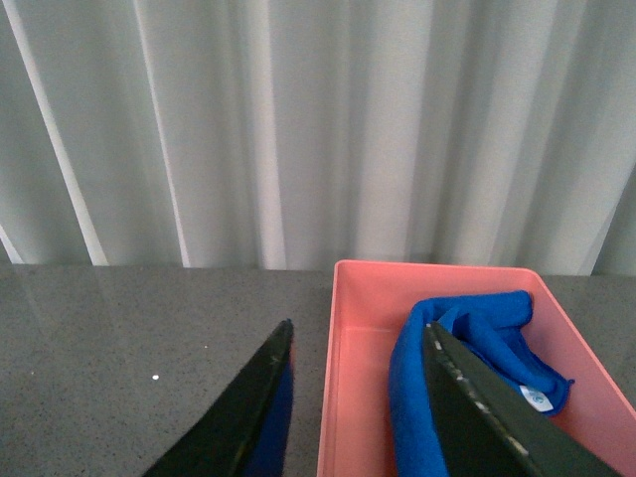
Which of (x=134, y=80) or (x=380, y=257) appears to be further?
(x=380, y=257)

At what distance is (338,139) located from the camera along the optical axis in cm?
58.2

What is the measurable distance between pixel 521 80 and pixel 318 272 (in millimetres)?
400

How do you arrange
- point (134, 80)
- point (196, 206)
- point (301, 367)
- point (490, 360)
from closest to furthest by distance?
point (490, 360), point (301, 367), point (134, 80), point (196, 206)

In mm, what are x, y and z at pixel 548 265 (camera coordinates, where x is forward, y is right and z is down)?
(661, 386, 38)

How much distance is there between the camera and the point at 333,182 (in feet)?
2.020

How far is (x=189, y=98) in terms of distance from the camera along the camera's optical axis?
21.43 inches

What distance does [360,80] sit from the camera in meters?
0.531

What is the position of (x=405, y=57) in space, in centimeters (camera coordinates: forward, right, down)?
(49.5, 11.0, -23.5)

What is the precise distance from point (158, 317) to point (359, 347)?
0.941 feet

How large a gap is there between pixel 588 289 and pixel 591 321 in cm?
8.7

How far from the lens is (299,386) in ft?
1.500

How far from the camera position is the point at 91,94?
54.8 cm

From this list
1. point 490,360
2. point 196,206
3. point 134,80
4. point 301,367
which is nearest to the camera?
point 490,360

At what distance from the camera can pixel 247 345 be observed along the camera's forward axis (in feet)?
1.684

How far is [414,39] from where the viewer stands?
1.587ft

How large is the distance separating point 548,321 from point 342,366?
9.41 inches

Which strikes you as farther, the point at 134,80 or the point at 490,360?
the point at 134,80

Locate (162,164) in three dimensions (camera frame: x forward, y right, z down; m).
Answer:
(0.588, -0.232, -0.118)

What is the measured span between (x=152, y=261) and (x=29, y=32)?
376 mm

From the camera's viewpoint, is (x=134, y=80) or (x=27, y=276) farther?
(x=27, y=276)

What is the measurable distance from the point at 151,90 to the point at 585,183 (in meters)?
0.625

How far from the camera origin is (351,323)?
0.540 m
